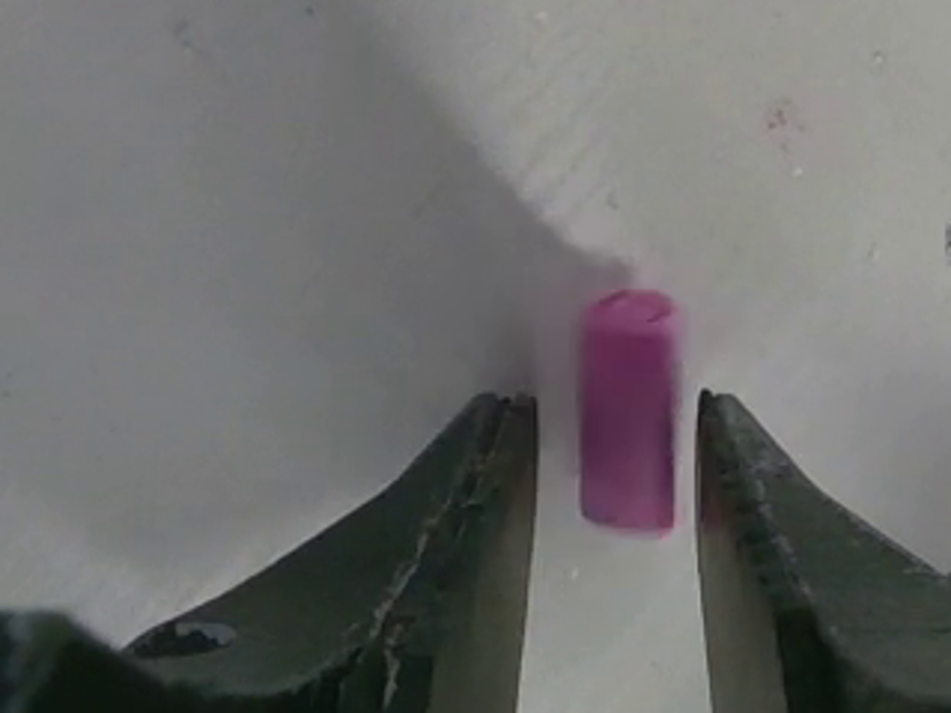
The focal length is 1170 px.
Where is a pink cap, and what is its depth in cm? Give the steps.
Position in the image: (627, 338)
Edge pixels: (623, 529), (631, 290)
Apparent span = sqrt((631 - 623)^2 + (529 - 290)^2) = 239 px
Actual span ≈ 3.2 cm
Depth = focal length * actual span / apparent span = 1170 * 3.2 / 239 = 15.7 cm
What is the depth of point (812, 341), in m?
0.17
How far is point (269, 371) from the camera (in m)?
0.14
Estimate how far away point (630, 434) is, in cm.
15.0
